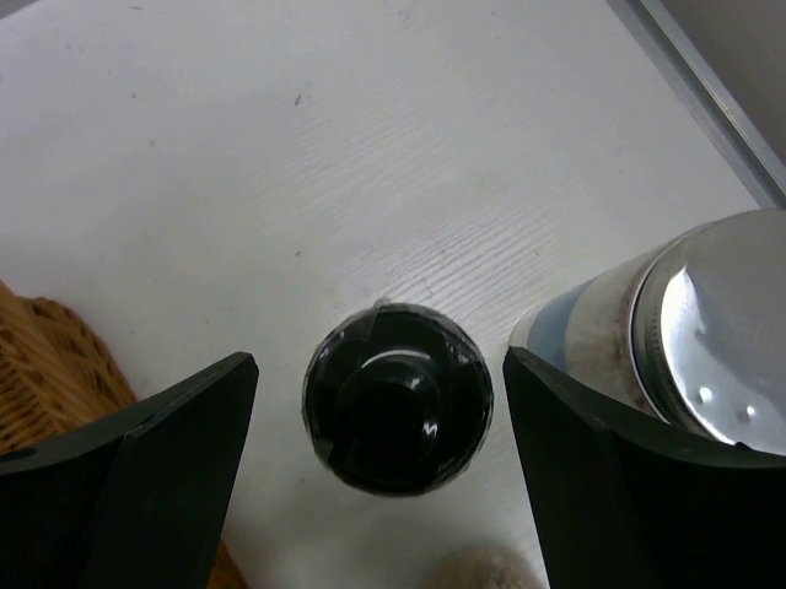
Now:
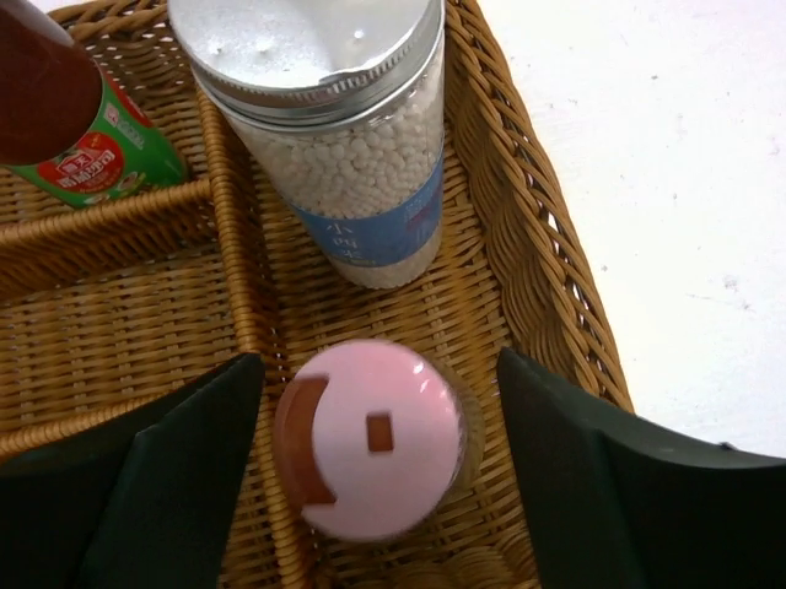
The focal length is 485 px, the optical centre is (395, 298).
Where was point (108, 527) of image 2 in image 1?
on the gripper
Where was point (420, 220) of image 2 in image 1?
out of view
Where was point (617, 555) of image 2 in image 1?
on the gripper
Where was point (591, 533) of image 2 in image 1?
on the gripper
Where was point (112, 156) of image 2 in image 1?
out of view
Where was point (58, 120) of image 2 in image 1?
out of view
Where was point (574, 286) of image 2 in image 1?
out of view
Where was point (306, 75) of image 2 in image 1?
out of view
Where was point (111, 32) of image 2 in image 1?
out of view
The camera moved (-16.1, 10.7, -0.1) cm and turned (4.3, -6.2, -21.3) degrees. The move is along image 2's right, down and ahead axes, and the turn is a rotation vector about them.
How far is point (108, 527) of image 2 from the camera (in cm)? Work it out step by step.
Same point in image 1: it moves with the camera, so can't triangulate
Depth ≈ 7.0 cm
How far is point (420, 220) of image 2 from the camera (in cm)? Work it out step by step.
Same point in image 1: out of view, so can't triangulate
Depth ≈ 17.1 cm
